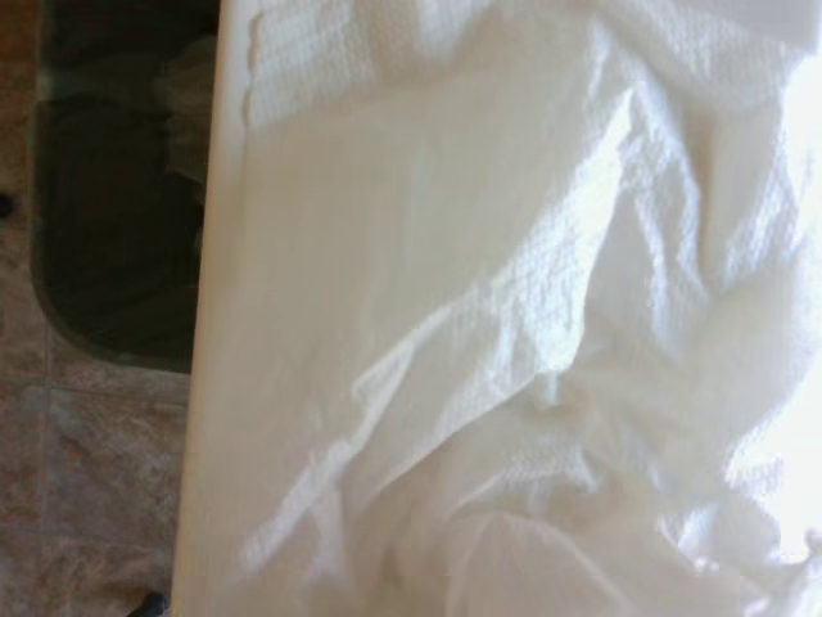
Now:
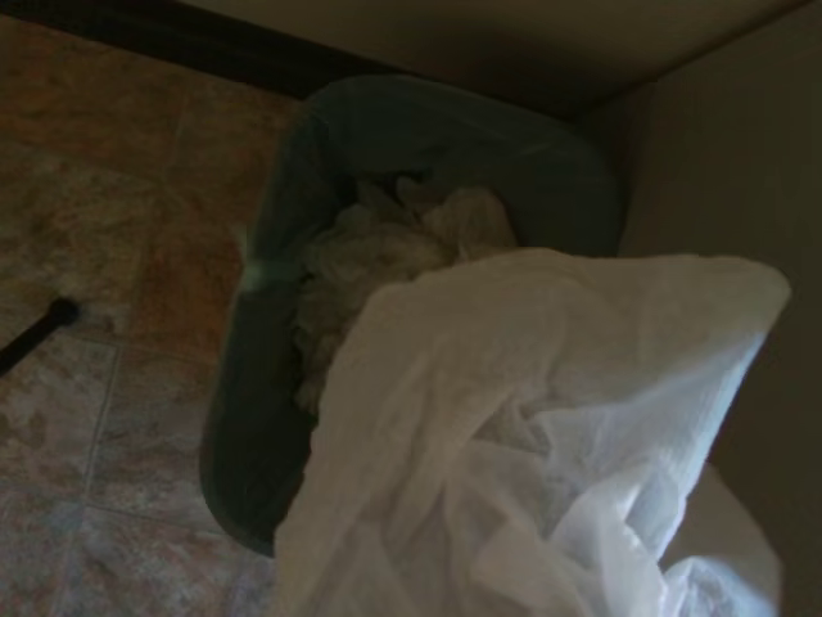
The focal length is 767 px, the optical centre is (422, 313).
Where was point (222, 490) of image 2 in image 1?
[57, 302]
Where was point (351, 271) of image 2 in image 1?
[205, 102]
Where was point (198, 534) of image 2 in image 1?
[156, 405]
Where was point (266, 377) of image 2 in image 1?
[127, 212]
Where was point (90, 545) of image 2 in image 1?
[60, 424]
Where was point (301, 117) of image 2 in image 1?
out of view
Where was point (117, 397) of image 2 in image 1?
hidden
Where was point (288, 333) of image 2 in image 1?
[166, 179]
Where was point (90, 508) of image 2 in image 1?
[54, 390]
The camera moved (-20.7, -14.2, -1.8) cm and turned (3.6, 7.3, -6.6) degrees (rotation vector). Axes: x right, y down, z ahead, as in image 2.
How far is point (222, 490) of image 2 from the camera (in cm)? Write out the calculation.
Match in image 1: (57, 302)
Lens distortion: small
Without the rotation = (57, 302) rotated by (-3.6, -7.3, 6.6) degrees = (-70, 300)
Disparity in x = -70 − 222 = -292 px
Pixels from centre = -70 − 422 = -492 px
Depth = (focal length × move right − pixels from centre × move ahead) ÷ disparity = (767 × (-20.7) − (-492) × (-1.8)) ÷ (-292) = (-15876.9 − 885.6) ÷ (-292) = -16762.5 ÷ (-292) = 57.4 cm
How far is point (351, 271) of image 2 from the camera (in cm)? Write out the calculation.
Match in image 1: (205, 102)
Lens distortion: small
Without the rotation = (205, 102) rotated by (-3.6, -7.3, 6.6) degrees = (124, 115)
Disparity in x = 124 − 351 = -227 px
Pixels from centre = 124 − 422 = -298 px
Depth = (focal length × move right − pixels from centre × move ahead) ÷ disparity = (767 × (-20.7) − (-298) × (-1.8)) ÷ (-227) = (-15876.9 − 536.4) ÷ (-227) = -16413.3 ÷ (-227) = 72.3 cm
